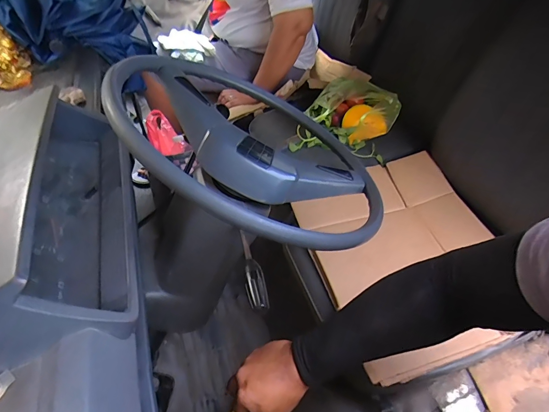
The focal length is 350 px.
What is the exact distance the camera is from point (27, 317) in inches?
12.11

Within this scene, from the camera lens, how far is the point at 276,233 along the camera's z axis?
33.2cm

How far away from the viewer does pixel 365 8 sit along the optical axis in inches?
43.81

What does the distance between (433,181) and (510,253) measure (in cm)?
54.1

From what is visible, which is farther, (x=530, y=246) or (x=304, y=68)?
(x=304, y=68)

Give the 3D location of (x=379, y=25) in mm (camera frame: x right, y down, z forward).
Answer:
(333, -569, 1080)

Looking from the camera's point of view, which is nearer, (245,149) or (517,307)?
(517,307)

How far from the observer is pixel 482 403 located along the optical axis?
25.08 inches

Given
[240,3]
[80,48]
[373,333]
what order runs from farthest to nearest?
[240,3] → [80,48] → [373,333]

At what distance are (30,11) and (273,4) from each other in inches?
23.58

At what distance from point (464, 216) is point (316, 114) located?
0.445 m

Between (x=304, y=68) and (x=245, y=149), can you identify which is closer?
(x=245, y=149)

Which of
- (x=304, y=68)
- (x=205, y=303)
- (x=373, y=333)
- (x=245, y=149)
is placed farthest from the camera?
(x=304, y=68)

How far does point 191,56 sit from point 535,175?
105.9 cm

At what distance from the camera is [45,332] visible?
1.047ft

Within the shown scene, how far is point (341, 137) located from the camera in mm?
915

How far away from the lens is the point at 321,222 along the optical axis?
2.563 feet

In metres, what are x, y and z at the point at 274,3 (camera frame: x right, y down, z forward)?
(0.003, -0.588, 1.015)

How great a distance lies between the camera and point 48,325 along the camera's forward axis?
0.318m

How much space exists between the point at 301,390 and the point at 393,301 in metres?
0.184

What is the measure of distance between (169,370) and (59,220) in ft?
2.126

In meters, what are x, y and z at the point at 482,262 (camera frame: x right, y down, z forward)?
(0.228, 0.062, 0.369)

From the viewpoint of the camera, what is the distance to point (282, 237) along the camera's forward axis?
0.333 m
